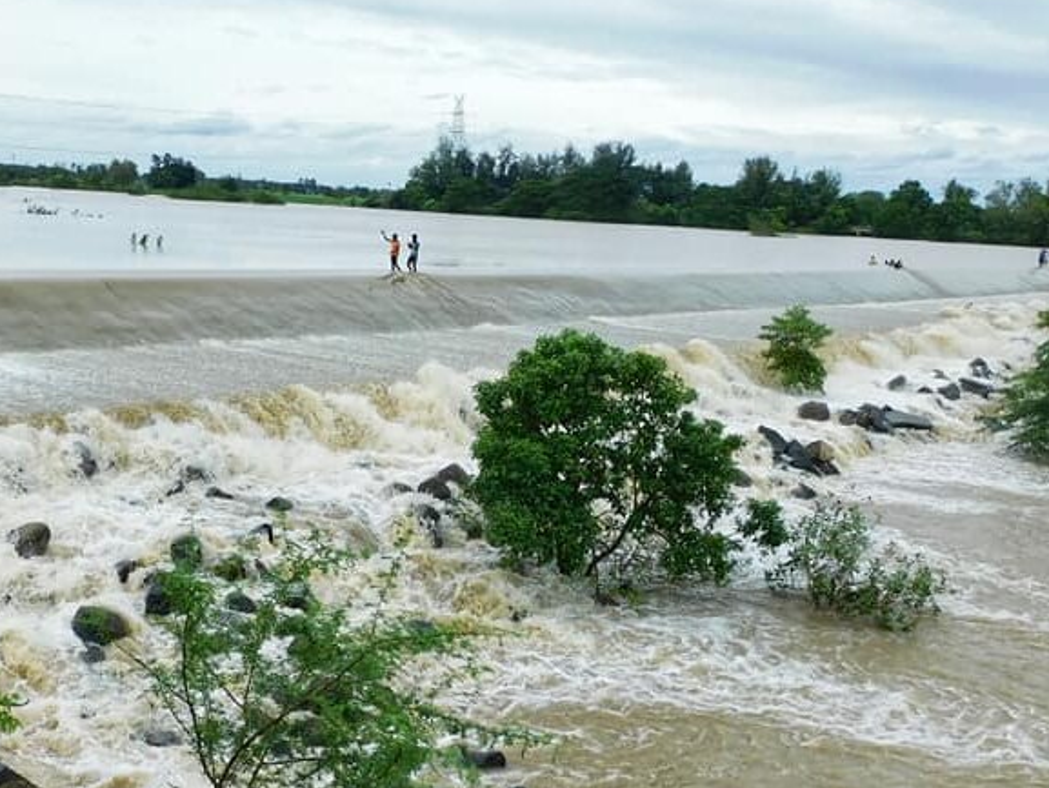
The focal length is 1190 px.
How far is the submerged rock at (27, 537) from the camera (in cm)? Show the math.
Opposite edges: (8, 538), (51, 538)
Actual size: about 34.0 cm
Size in the image = 51 - 8 = 43 px
Depth = focal length * actual size / size in the image = 1190 * 34.0 / 43 = 940.9 cm
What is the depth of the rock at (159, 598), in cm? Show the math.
Opposite edges: (158, 575), (158, 616)
Actual size: about 30.8 cm
Size in the image = 616 - 575 = 41 px
Depth = focal length * actual size / size in the image = 1190 * 30.8 / 41 = 894.0 cm
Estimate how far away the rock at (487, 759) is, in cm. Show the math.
Opposite edges: (465, 759), (506, 760)
Actual size: about 25.2 cm
Size in the image = sqrt((506 - 465)^2 + (760 - 759)^2) = 41 px
Depth = focal length * actual size / size in the image = 1190 * 25.2 / 41 = 731.4 cm
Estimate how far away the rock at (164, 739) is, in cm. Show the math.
Opposite edges: (141, 736), (182, 739)
Actual size: about 24.3 cm
Size in the image = sqrt((182 - 141)^2 + (739 - 736)^2) = 41 px
Depth = focal length * actual size / size in the image = 1190 * 24.3 / 41 = 705.3 cm
